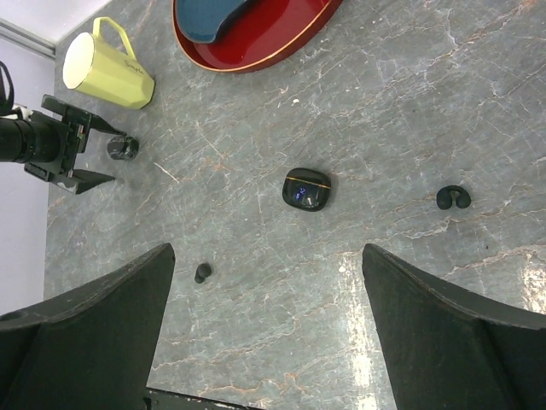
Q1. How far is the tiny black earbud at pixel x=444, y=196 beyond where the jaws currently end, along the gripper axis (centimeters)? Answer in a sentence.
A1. Looking down the gripper's axis, the fingertips are behind the tiny black earbud at pixel x=444, y=196 by 11.3 cm.

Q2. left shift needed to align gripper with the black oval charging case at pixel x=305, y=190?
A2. No

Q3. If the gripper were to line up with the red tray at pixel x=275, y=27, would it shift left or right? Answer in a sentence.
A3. Aligning the TCP with the red tray at pixel x=275, y=27 requires a shift to the right.

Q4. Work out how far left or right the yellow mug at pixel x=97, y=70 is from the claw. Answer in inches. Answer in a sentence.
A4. Measured left/right from the fingertips, the yellow mug at pixel x=97, y=70 sits 9.3 in to the left.

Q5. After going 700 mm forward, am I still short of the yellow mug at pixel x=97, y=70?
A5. No

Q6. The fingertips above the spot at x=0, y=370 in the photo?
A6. Yes.

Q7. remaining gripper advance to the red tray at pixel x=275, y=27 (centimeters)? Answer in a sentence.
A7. The fingertips would draw level with the red tray at pixel x=275, y=27 after a forward move of 36.5 cm.

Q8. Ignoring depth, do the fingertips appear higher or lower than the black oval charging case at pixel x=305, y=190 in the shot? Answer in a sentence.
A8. In the shot, the fingertips appear lower than the black oval charging case at pixel x=305, y=190.

